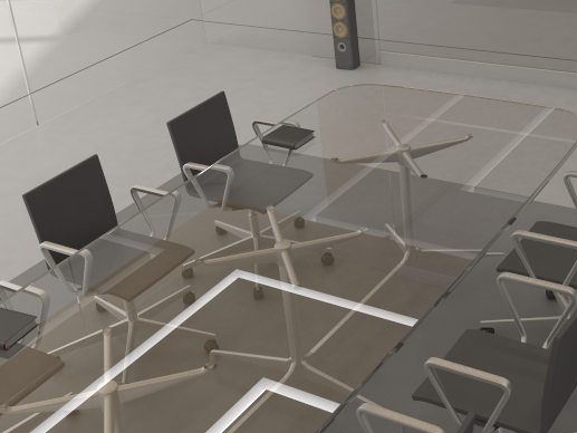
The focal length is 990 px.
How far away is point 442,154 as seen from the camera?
4133mm

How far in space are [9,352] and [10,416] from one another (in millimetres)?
338

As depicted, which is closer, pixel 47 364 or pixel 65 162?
pixel 47 364

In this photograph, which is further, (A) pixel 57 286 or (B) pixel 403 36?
(B) pixel 403 36

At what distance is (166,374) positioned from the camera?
3012 mm

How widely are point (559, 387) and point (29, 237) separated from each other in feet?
11.1

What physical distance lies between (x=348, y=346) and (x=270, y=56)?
5.02m

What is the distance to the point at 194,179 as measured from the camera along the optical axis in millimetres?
4197

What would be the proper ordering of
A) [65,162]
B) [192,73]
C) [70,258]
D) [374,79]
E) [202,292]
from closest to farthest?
[202,292], [70,258], [65,162], [374,79], [192,73]

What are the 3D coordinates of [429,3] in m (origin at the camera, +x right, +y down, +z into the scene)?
(0.99, -1.49, 6.82)

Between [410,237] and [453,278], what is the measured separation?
321 mm

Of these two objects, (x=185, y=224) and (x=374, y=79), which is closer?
(x=185, y=224)

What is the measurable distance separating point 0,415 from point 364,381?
1054 millimetres

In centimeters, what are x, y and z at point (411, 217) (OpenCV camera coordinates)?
(46, 0, 369)

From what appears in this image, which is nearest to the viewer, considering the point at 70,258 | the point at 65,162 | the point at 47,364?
the point at 47,364

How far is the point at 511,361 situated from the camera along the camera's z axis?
335 cm

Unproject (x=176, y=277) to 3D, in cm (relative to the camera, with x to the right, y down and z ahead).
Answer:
(-39, 21, 350)

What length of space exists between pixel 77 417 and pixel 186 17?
18.3 feet

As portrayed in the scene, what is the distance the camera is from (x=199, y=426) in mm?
2785

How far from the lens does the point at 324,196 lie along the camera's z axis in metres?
3.91

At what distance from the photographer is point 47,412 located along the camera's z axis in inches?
115

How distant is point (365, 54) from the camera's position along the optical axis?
734 cm

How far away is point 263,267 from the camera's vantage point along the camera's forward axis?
11.5 ft
